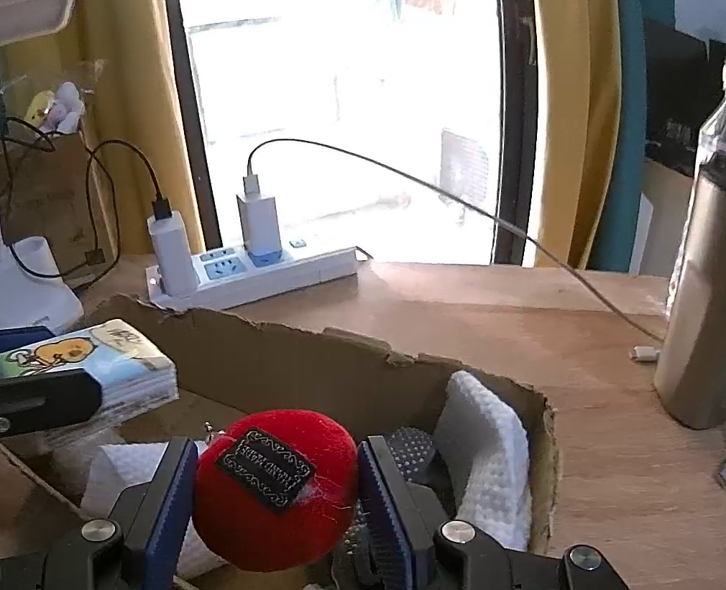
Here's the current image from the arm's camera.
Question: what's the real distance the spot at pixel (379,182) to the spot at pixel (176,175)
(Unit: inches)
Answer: I'd say 59.3 inches.

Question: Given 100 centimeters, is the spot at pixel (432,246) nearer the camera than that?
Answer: no

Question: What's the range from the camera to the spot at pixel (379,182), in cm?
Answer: The spot at pixel (379,182) sits about 194.0 centimeters away.

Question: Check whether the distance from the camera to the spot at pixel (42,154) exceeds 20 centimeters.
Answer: yes

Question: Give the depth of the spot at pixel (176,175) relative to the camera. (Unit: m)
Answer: Estimated at 0.508 meters.

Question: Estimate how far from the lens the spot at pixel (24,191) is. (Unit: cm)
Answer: That's 33.9 centimeters.

